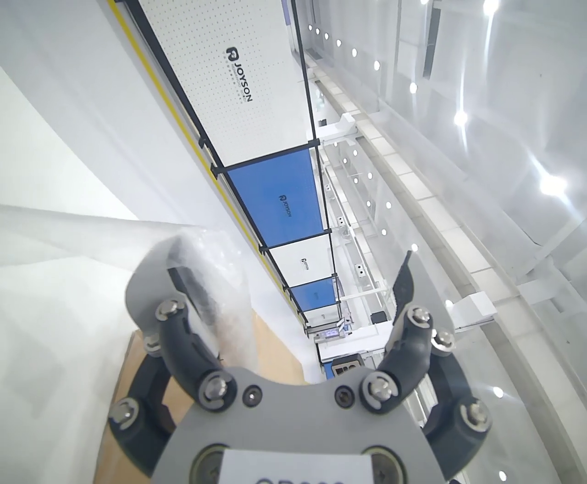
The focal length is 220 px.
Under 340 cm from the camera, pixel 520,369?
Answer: nope
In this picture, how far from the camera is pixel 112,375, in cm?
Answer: 23.6 cm
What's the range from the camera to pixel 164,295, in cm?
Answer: 8.1 cm
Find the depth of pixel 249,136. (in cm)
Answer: 208.3 cm
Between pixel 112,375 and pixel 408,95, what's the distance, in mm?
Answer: 9608 mm
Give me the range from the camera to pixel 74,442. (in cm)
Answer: 17.7 cm
